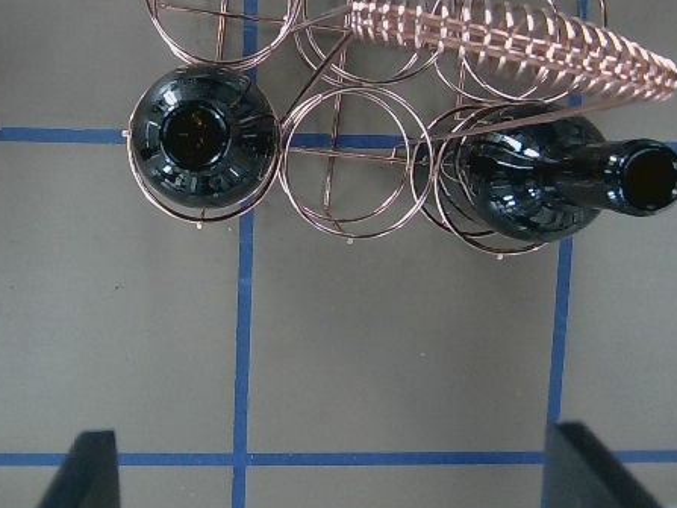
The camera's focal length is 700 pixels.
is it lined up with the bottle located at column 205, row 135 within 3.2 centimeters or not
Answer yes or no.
No
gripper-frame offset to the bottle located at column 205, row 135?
Left: 3.7 centimeters / up: 6.7 centimeters / forward: 9.3 centimeters
